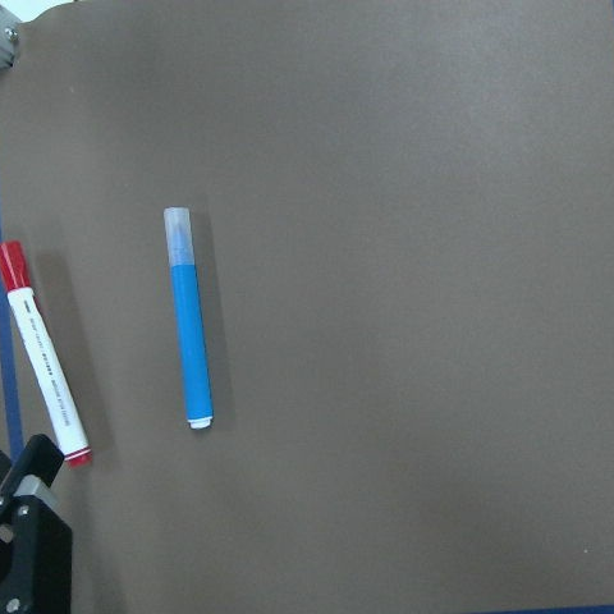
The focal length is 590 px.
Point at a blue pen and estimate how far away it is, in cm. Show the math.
Position in the image: (177, 216)
Opposite edges: (175, 207), (201, 428)
Apparent size = sqrt((201 - 175)^2 + (428 - 207)^2) = 223 px
Physical size ≈ 13.4 cm
Distance from the camera = focal length * physical size / apparent size = 590 * 13.4 / 223 = 35.5 cm
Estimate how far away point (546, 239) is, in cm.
33.2
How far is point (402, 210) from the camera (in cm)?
34.6
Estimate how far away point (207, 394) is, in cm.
35.4
